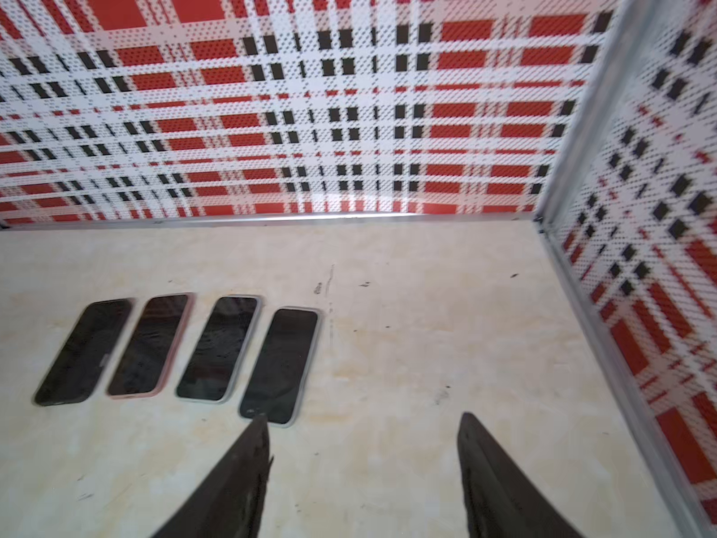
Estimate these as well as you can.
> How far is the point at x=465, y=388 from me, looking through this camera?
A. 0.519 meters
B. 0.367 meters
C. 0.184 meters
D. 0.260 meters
B. 0.367 meters
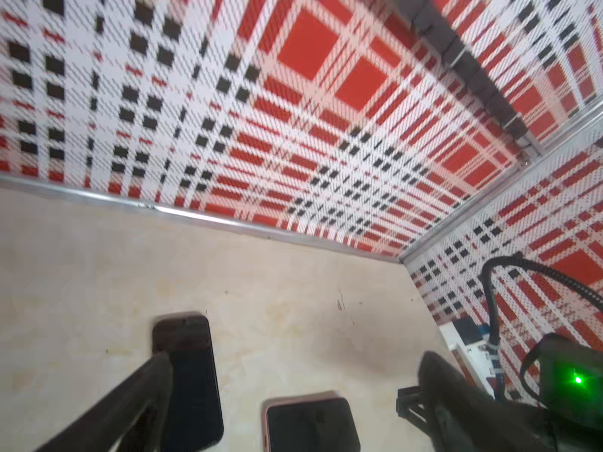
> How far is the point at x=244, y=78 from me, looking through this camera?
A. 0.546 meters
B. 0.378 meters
B. 0.378 meters
